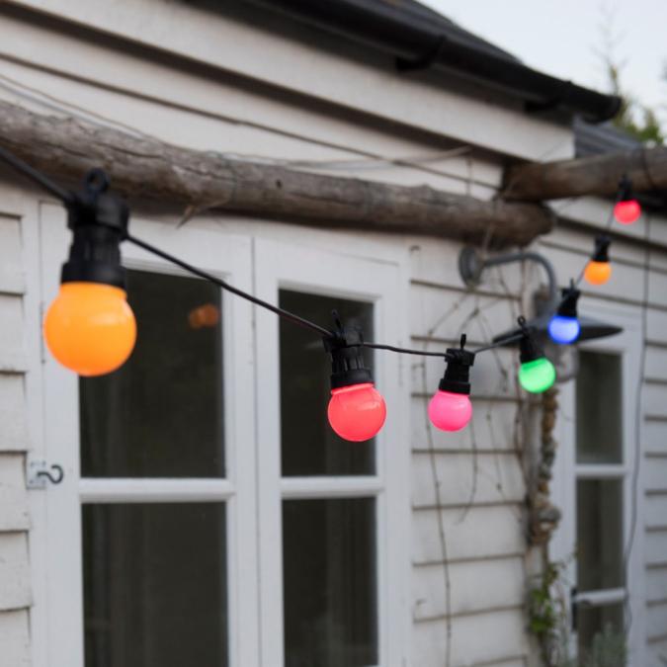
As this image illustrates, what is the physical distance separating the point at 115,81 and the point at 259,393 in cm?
106

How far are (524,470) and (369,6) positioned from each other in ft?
6.51

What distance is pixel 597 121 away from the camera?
15.5 ft

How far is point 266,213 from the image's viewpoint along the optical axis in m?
3.63

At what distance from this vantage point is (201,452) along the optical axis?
342cm

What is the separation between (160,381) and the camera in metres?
3.33

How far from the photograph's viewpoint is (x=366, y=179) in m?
3.96

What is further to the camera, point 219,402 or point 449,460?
point 449,460

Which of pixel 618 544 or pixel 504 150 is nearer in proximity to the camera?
pixel 504 150

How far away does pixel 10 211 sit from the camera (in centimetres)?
296

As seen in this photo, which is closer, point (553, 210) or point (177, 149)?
point (177, 149)

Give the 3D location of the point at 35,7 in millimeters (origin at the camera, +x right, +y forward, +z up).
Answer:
(-806, 2994, 881)

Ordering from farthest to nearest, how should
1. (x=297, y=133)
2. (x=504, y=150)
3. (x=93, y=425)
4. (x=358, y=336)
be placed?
(x=504, y=150)
(x=297, y=133)
(x=93, y=425)
(x=358, y=336)

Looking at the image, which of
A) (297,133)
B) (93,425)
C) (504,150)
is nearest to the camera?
(93,425)

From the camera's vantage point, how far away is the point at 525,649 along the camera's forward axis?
4473 millimetres

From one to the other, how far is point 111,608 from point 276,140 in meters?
1.59

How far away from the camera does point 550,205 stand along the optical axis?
4965 mm

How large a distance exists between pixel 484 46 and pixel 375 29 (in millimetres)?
1434

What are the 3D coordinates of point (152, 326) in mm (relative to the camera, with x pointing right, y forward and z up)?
(-542, 3320, 21)

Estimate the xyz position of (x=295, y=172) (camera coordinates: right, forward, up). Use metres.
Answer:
(-0.12, 3.61, 0.52)

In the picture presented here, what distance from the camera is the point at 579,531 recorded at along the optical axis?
5.29m

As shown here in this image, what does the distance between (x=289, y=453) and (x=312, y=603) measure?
519 mm

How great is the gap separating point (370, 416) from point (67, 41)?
66.3 inches
